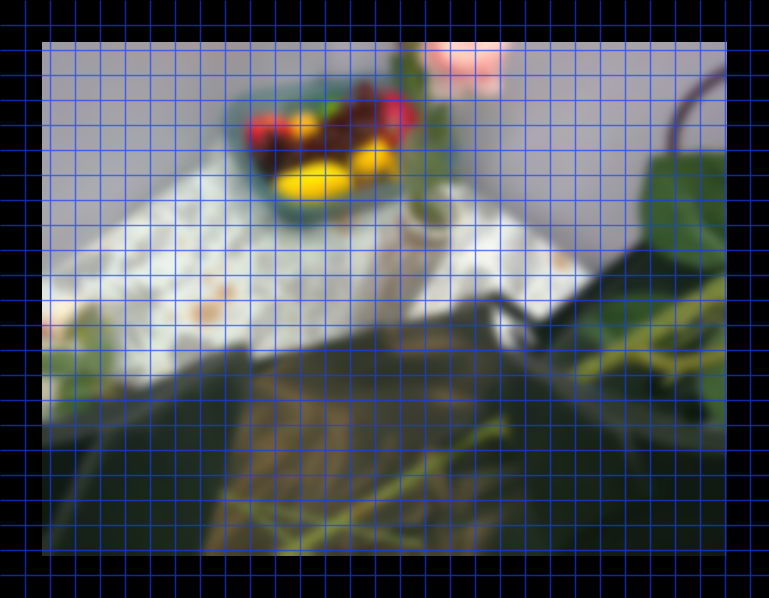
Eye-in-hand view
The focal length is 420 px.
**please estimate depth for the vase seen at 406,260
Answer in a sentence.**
I'd say 466mm.

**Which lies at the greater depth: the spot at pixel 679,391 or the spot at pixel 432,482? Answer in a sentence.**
It would be the spot at pixel 432,482.

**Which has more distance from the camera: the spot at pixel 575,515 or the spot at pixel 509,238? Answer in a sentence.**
The spot at pixel 509,238 sits farther back.

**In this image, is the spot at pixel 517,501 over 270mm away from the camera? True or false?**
true

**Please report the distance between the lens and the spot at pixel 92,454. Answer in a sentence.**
The spot at pixel 92,454 sits about 68mm away.

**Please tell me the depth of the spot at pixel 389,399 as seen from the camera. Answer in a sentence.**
I'd estimate 582mm.

